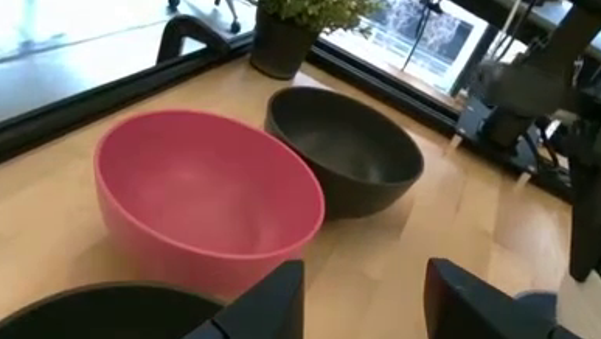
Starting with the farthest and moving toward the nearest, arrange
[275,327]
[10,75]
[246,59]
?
1. [10,75]
2. [246,59]
3. [275,327]

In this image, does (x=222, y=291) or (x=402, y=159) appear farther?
(x=402, y=159)

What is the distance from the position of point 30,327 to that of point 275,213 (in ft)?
0.65

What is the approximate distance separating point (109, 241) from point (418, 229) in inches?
11.81

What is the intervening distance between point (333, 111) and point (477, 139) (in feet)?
0.94

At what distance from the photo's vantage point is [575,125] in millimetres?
256

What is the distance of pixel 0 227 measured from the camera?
338mm

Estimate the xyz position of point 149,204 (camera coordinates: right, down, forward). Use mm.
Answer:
(-109, 26, 366)

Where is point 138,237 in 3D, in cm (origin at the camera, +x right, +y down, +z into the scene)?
(-9.0, 3.8, 28.0)

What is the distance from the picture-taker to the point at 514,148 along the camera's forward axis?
28.65 inches

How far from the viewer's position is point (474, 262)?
501 mm

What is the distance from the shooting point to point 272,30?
0.63 m

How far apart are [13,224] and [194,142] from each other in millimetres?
136

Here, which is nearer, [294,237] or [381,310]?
[294,237]

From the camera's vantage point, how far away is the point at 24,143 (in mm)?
404

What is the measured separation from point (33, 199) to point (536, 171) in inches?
24.57

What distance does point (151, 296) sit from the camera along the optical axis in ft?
0.81

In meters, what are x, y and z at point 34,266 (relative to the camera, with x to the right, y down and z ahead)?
(-0.169, 0.062, 0.322)

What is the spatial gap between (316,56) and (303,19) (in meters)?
0.18

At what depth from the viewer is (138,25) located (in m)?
2.76

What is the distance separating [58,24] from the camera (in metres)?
2.46

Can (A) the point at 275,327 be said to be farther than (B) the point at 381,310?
No

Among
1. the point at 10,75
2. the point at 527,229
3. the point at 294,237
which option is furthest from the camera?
the point at 10,75
